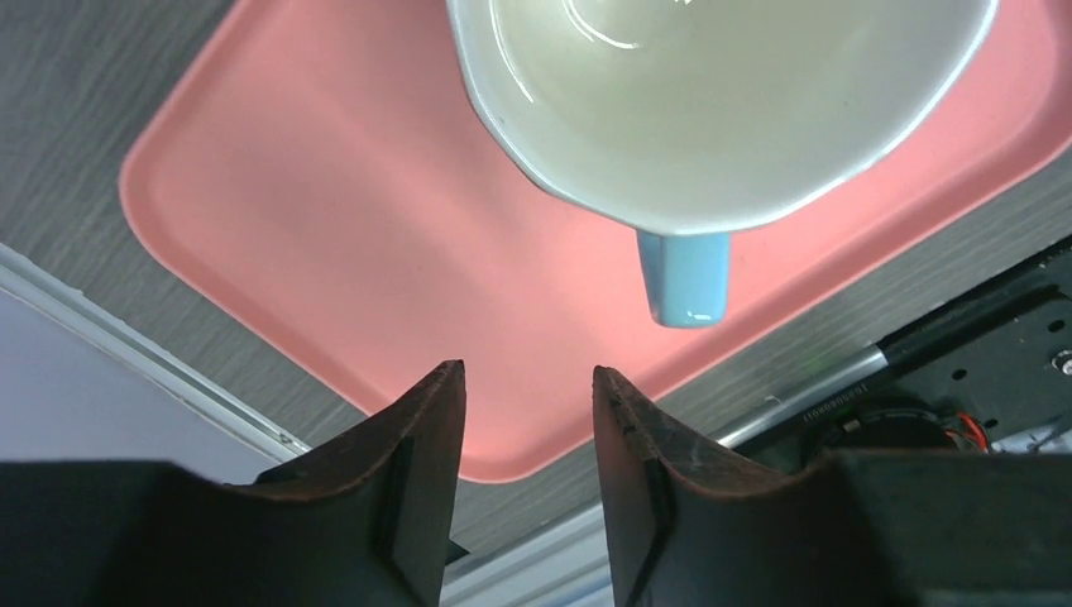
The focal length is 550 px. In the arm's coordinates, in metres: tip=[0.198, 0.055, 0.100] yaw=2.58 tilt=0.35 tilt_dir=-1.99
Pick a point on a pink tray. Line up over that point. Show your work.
Pink tray: at (329, 199)
Going straight down, the gripper lands at: (540, 242)
Offset right in the image ≈ -0.084 m
Offset up in the image ≈ 0.018 m
Image right, in the arm's axes = (cos(yaw), sin(yaw)) = (cos(2.58), sin(2.58)) = (-0.846, 0.533)
Image up, in the arm's axes = (-sin(yaw), cos(yaw)) = (-0.533, -0.846)
Move = offset right · image right + offset up · image up = -0.084 · (-0.846, 0.533) + 0.018 · (-0.533, -0.846) = (0.061, -0.060) m
Target = tip + move = (0.198, 0.055) + (0.061, -0.060) = (0.259, -0.005) m
Length of the move = √(0.061² + (-0.060)²) = 0.086 m
Lined up before the move (within 0.02 m)? 0.086 ≥ 0.02, so no
